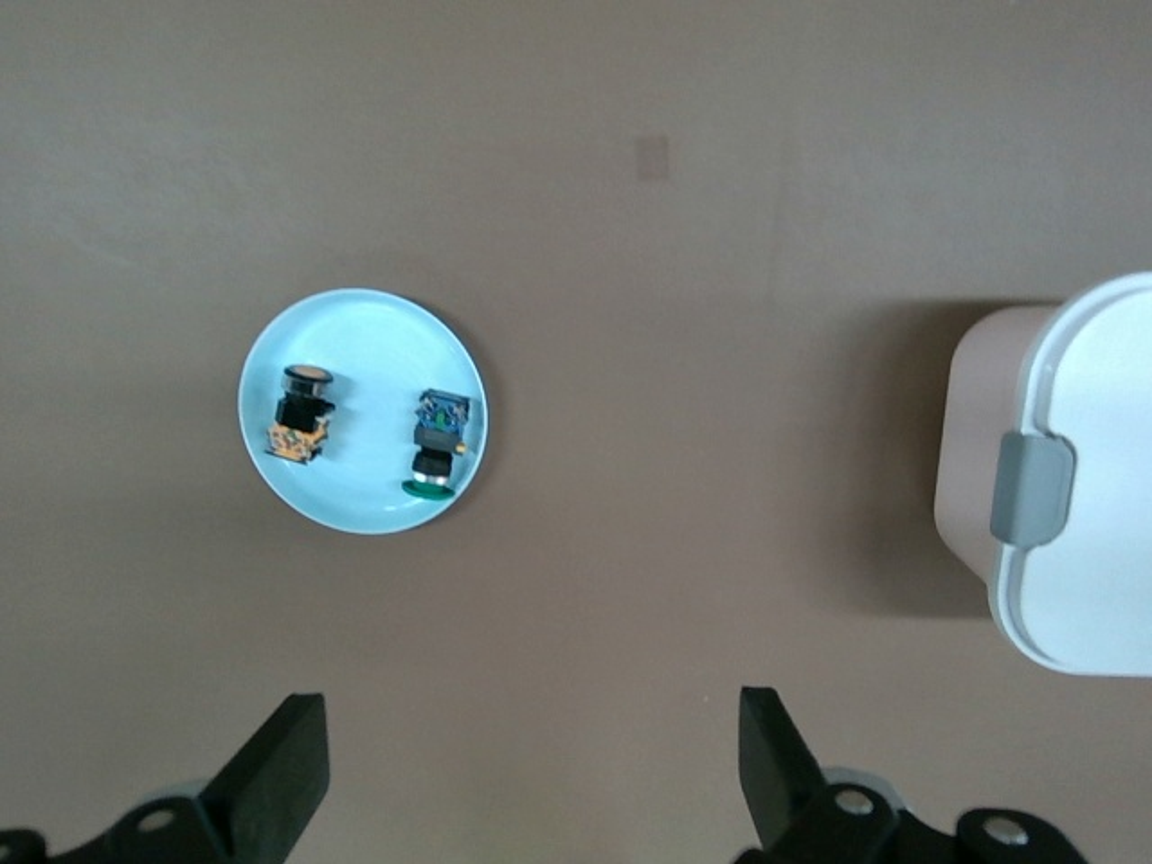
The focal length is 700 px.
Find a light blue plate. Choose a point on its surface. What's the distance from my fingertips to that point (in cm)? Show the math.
Where the fingertips would meet: pixel (537, 703), depth ≈ 16.4 cm
Light blue plate: pixel (386, 350), depth ≈ 52.5 cm
Forward = object depth - fingertip depth = 52.5 - 16.4 = 36.1 cm
Right of the fingertips ≈ -13.7 cm
Down from the fingertips ≈ -13.0 cm
Distance = √(forward² + right² + down²) = √(36.1² + (-13.7)² + (-13.0)²) = 40.7 cm
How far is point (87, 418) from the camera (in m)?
0.541
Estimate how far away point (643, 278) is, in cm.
51.4
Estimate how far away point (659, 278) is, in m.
0.513
